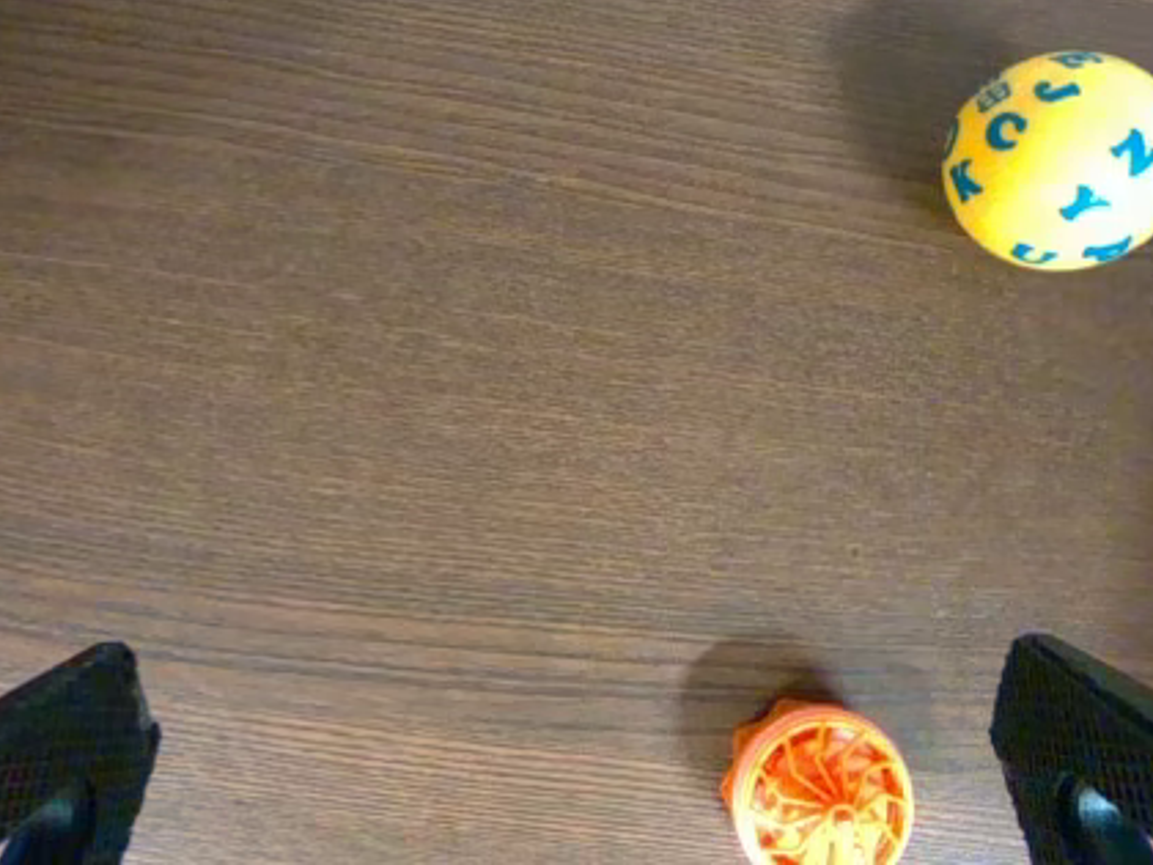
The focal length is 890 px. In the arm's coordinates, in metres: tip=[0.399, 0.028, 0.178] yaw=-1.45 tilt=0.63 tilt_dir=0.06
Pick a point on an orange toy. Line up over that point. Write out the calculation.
Orange toy: pixel (819, 794)
Spot straight below the gripper: (551, 582)
Gap right in the picture ≈ 0.075 m
Gap up in the picture ≈ -0.055 m
Picture right, in the arm's axes = (cos(yaw), sin(yaw)) = (cos(-1.45), sin(-1.45)) = (0.121, -0.993)
Picture up, in the arm's axes = (-sin(yaw), cos(yaw)) = (0.993, 0.121)
Move = gap right × picture right + gap up × picture up = 0.075 × (0.121, -0.993) + (-0.055) × (0.993, 0.121) = (-0.046, -0.081) m
Goal = tip + move = (0.399, 0.028) + (-0.046, -0.081) = (0.353, -0.053) m
Length of the move = √((-0.046)² + (-0.081)²) = 0.093 m
Lined up to begin with (within 0.02 m)? 0.093 ≥ 0.02, so no
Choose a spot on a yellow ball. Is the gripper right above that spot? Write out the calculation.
Yellow ball: pixel (1063, 168)
Spot straight below the gripper: (551, 582)
Gap right in the picture ≈ 0.139 m
Gap up in the picture ≈ 0.117 m
Picture right, in the arm's axes = (cos(yaw), sin(yaw)) = (cos(-1.45), sin(-1.45)) = (0.121, -0.993)
Picture up, in the arm's axes = (-sin(yaw), cos(yaw)) = (0.993, 0.121)
Move = gap right × picture right + gap up × picture up = 0.139 × (0.121, -0.993) + 0.117 × (0.993, 0.121) = (0.133, -0.124) m
Goal = tip + move = (0.399, 0.028) + (0.133, -0.124) = (0.532, -0.096) m
Length of the move = √(0.133² + (-0.124)²) = 0.182 m
Lined up (within 0.02 m)? 0.182 ≥ 0.02, so no
